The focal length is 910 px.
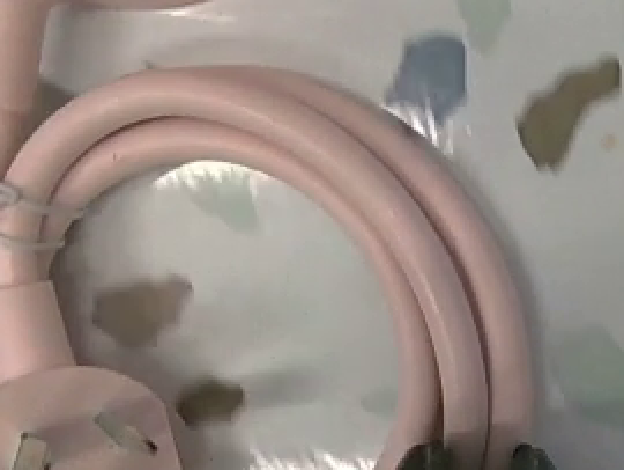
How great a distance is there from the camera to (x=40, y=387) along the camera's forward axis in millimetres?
150

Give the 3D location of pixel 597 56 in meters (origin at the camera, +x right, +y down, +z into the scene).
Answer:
(0.042, -0.026, 0.133)

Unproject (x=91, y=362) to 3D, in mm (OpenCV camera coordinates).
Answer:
(-39, 23, 173)

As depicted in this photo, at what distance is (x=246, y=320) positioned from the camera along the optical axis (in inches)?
6.31

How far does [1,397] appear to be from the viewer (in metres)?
0.148

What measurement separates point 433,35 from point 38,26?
0.060 metres

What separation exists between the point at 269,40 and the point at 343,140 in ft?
0.080

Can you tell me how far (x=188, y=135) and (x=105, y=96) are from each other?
0.53 inches

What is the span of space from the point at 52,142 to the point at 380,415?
0.222 ft

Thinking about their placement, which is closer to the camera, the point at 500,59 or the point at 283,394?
the point at 500,59

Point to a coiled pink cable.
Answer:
(472, 325)

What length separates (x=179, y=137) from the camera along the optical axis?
15.0 cm

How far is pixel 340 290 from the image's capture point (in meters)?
0.153

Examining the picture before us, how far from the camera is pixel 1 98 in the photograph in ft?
0.508

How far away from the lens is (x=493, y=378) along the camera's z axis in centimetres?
14.1

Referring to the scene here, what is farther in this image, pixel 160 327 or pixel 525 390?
pixel 160 327

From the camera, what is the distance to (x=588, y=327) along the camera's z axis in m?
0.138
